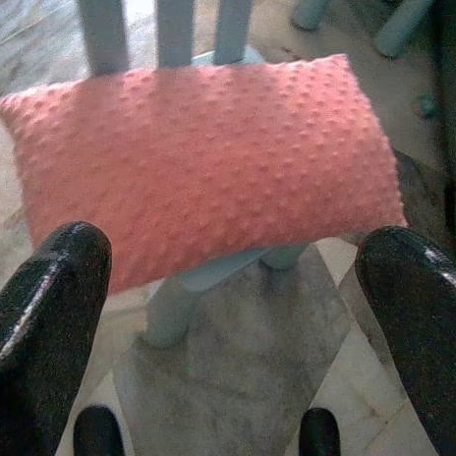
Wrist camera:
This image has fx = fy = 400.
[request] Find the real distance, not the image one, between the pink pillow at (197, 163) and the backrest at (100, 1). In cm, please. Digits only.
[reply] 18.7
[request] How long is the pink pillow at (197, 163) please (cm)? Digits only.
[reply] 39.5
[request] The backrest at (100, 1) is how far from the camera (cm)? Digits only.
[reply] 38.7
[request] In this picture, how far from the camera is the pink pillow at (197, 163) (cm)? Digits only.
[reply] 37.8
